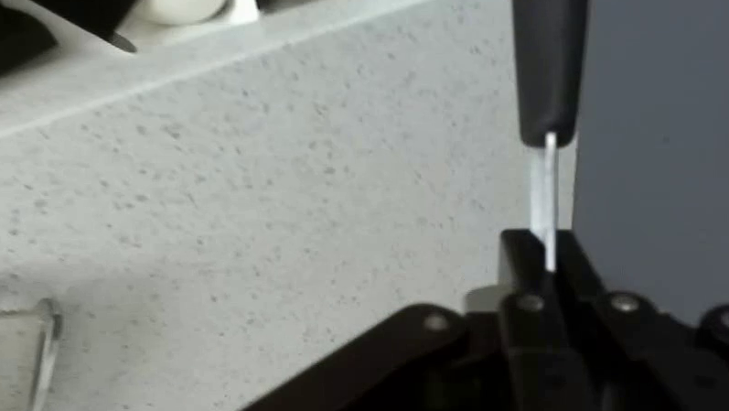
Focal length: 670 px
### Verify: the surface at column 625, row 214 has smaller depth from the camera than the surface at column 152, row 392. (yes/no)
No.

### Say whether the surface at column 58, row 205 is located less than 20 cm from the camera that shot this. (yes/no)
No.

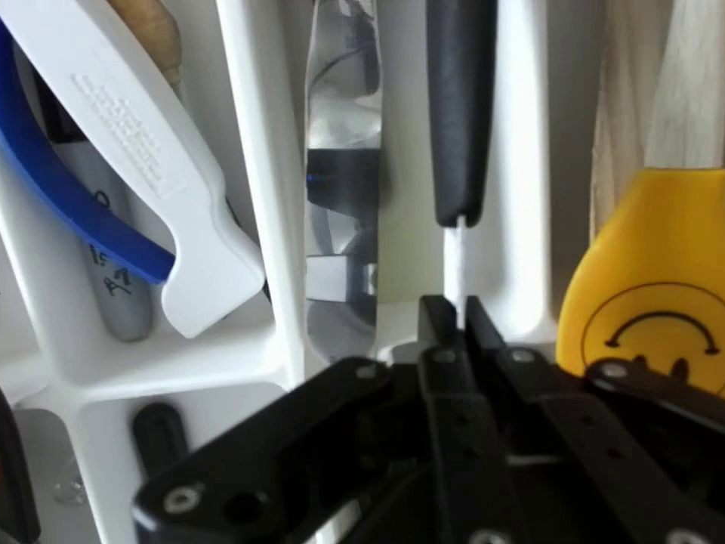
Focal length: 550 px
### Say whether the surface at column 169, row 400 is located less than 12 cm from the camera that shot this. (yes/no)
No.

